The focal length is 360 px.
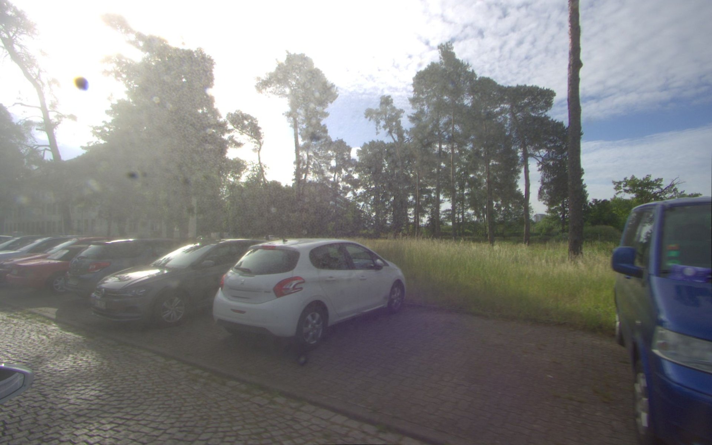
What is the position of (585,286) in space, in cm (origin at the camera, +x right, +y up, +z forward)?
(483, -117, 768)

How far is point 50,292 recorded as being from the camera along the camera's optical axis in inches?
394

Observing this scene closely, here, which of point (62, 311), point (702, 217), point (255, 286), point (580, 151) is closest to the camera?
point (702, 217)

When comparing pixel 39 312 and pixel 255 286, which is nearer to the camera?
pixel 255 286

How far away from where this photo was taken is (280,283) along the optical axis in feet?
15.9

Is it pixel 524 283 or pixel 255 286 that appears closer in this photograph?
pixel 255 286

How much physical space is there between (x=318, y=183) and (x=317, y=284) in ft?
204

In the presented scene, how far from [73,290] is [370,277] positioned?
6.80 meters

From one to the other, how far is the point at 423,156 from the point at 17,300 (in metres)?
40.2

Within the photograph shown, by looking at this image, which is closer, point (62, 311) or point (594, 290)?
point (594, 290)

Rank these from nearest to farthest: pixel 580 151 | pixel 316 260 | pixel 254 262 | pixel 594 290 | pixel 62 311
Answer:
pixel 316 260 < pixel 254 262 < pixel 594 290 < pixel 62 311 < pixel 580 151

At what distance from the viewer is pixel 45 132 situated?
31926 millimetres

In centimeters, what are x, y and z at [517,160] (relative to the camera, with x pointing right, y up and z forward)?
(1849, 766, 4181)

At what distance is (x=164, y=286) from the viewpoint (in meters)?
6.19

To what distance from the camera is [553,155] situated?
145 ft

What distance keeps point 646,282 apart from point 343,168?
198 ft

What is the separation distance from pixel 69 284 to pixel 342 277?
22.2 feet

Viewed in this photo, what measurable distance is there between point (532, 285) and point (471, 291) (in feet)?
6.43

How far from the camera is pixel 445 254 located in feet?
41.9

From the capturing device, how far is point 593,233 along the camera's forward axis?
59.3m

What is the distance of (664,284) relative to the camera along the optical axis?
8.72 feet

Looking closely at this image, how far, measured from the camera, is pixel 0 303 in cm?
855

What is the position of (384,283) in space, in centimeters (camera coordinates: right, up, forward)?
(52, -96, 672)
